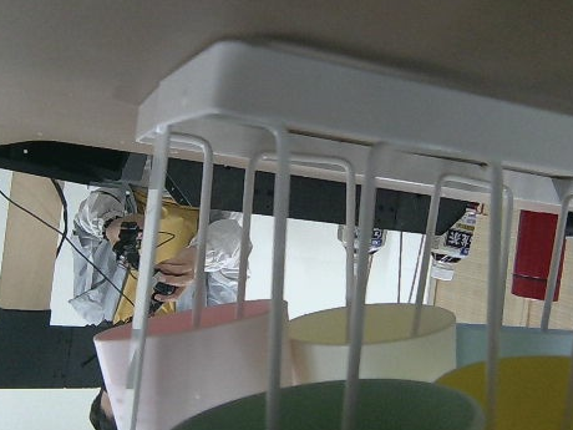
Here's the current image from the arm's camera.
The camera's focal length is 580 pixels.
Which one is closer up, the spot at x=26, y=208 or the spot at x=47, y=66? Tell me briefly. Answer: Should be the spot at x=47, y=66.
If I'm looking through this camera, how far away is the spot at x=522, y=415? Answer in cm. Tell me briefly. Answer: 18.4 cm, roughly.
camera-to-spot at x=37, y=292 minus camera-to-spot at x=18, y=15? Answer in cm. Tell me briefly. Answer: The gap is 99.2 cm.
